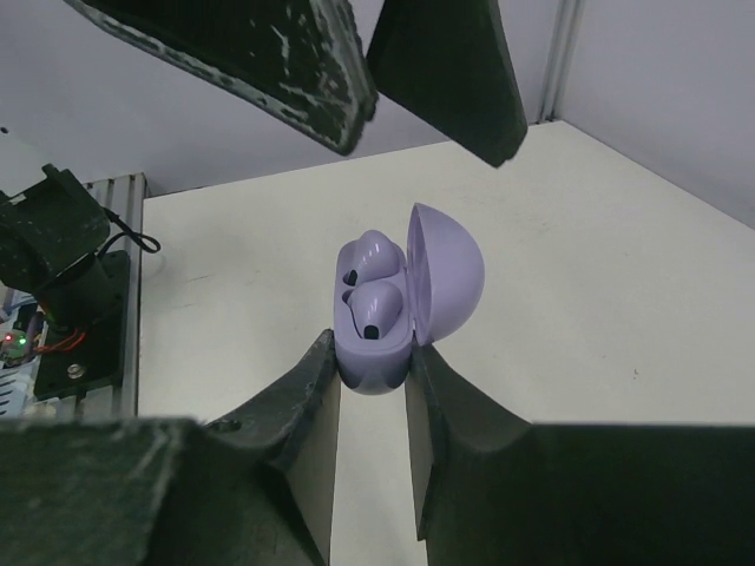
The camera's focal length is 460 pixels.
Input: What's the pale purple earbud near (x=375, y=301)'s width, in cm?
Output: 1.3 centimeters
Input: what's the real distance the pale purple earbud near (x=375, y=301) to the pale purple charging case near (x=441, y=280)
In cm, please.
Output: 1.9 centimeters
Input: what depth is the pale purple earbud near (x=375, y=301) at
(A) 5.4 centimeters (B) 11.8 centimeters
Output: B
